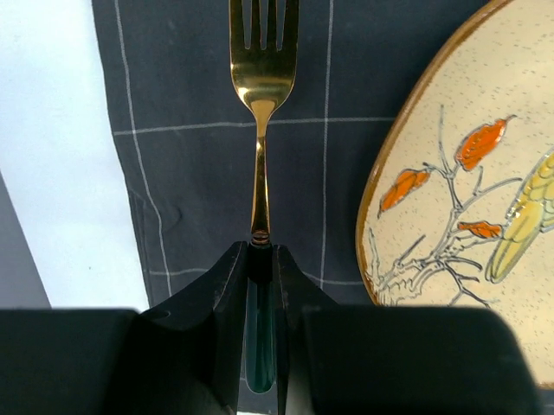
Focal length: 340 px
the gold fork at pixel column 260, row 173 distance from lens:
5 inches
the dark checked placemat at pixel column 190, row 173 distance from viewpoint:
7 inches
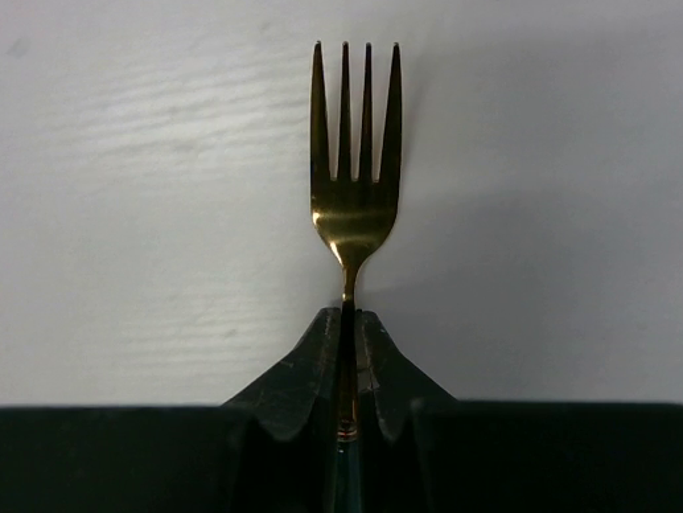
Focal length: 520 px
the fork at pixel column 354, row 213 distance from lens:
5 inches
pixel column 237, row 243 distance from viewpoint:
6 inches
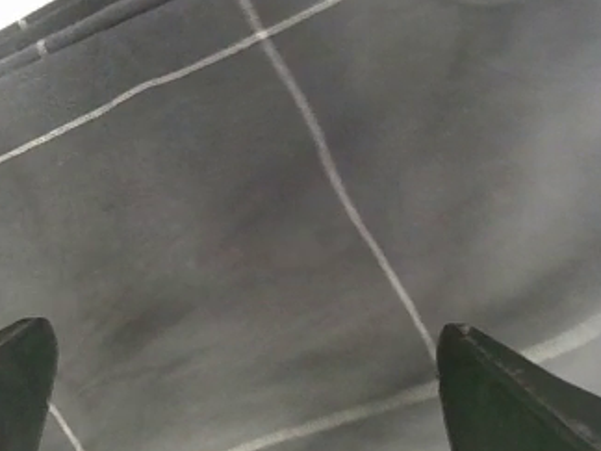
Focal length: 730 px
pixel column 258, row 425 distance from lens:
7 inches
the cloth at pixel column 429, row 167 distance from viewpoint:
6 inches
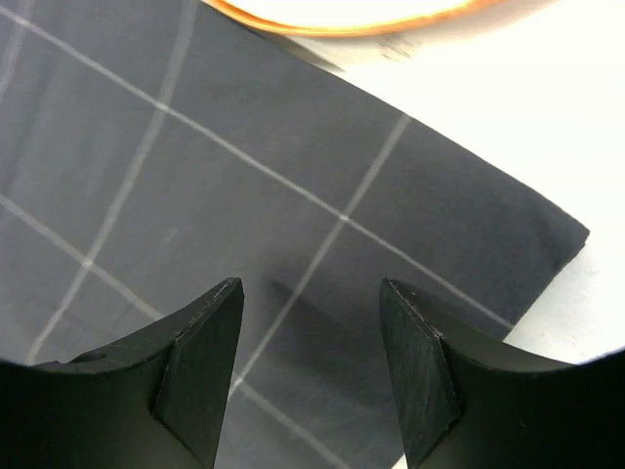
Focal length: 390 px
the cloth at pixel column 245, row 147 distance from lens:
6 inches
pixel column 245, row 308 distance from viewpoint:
7 inches
